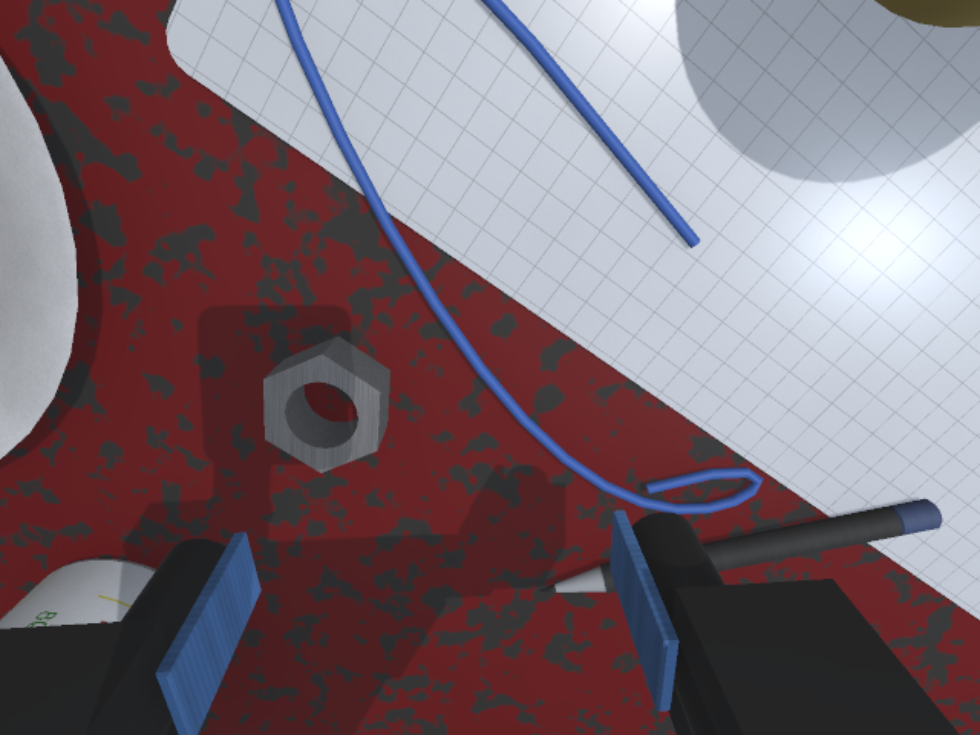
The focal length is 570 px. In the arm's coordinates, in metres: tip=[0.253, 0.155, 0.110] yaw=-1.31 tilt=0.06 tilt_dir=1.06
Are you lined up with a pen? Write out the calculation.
Pen: pixel (789, 541)
Where the gripper would land: (456, 401)
Offset right in the image ≈ 0.104 m
Offset up in the image ≈ -0.047 m
Image right, in the arm's axes = (cos(yaw), sin(yaw)) = (cos(-1.31), sin(-1.31)) = (0.258, -0.966)
Image up, in the arm's axes = (-sin(yaw), cos(yaw)) = (0.966, 0.258)
Move = offset right × image right + offset up × image up = 0.104 × (0.258, -0.966) + (-0.047) × (0.966, 0.258) = (-0.019, -0.113) m
New position = tip + move = (0.253, 0.155) + (-0.019, -0.113) = (0.234, 0.042) m
Distance to move = √((-0.019)² + (-0.113)²) = 0.115 m
Lined up (within 0.02 m)? 0.115 ≥ 0.02, so no
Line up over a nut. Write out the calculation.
Nut: pixel (317, 431)
Where the gripper would land: (456, 401)
Offset right in the image ≈ -0.042 m
Offset up in the image ≈ -0.004 m
Image right, in the arm's axes = (cos(yaw), sin(yaw)) = (cos(-1.31), sin(-1.31)) = (0.258, -0.966)
Image up, in the arm's axes = (-sin(yaw), cos(yaw)) = (0.966, 0.258)
Move = offset right × image right + offset up × image up = -0.042 × (0.258, -0.966) + (-0.004) × (0.966, 0.258) = (-0.015, 0.040) m
New position = tip + move = (0.253, 0.155) + (-0.015, 0.040) = (0.238, 0.195) m
Distance to move = √((-0.015)² + 0.040²) = 0.043 m
Lined up to begin with (within 0.02 m)? 0.043 ≥ 0.02, so no
